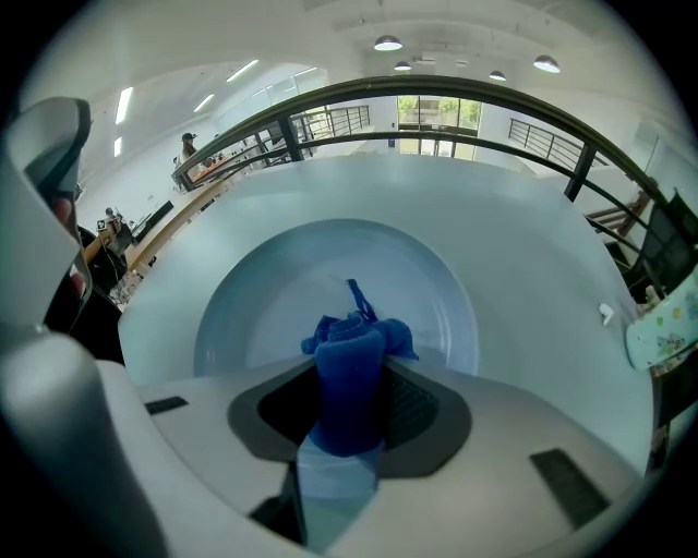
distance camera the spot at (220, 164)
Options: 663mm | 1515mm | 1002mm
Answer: 1515mm
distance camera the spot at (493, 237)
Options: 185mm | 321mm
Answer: 185mm
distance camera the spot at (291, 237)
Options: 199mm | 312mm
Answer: 199mm
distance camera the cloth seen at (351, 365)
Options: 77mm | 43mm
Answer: 77mm
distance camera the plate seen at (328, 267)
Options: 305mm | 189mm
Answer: 189mm
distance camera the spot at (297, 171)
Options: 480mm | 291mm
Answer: 480mm
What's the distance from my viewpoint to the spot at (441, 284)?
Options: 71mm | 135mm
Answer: 135mm
